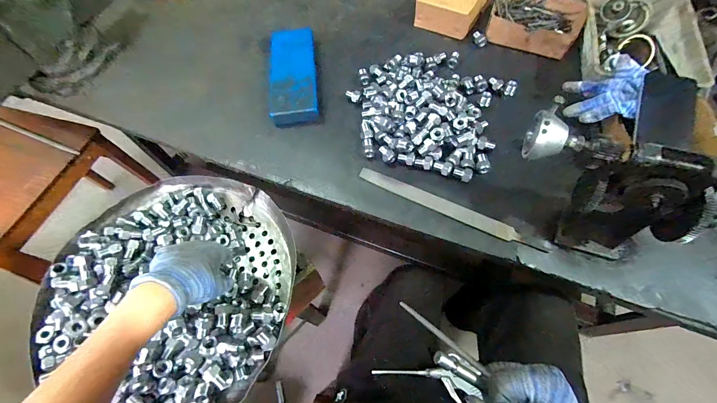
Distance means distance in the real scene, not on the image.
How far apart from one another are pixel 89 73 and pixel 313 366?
0.95 metres

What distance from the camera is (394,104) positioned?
0.54 meters

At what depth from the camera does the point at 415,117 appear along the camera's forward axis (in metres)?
0.53

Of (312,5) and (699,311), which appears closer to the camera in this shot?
(699,311)

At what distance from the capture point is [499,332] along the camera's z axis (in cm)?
53.7

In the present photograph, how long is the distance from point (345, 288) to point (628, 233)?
76.7 cm

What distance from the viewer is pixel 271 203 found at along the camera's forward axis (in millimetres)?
536

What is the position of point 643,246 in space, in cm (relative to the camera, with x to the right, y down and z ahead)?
(40.8, 6.4, 43.8)

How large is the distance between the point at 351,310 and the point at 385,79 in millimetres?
731

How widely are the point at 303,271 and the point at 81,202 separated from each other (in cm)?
118.8

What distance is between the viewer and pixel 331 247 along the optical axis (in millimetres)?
1115

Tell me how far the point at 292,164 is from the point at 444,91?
0.965 ft

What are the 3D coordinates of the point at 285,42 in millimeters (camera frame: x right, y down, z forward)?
(-154, -337, 647)

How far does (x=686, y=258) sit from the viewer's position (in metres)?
0.43

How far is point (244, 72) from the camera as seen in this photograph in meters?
0.65

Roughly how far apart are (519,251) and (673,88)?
0.39 m

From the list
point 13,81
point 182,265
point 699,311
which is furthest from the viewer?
point 13,81

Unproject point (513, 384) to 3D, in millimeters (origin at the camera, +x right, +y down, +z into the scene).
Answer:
(121, 143, 238)

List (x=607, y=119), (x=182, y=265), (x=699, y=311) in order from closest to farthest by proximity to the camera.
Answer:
1. (x=182, y=265)
2. (x=699, y=311)
3. (x=607, y=119)

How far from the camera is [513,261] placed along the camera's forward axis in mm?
442

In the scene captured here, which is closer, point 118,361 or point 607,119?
point 118,361

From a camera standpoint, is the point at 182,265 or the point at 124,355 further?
the point at 182,265

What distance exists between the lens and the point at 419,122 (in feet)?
1.71
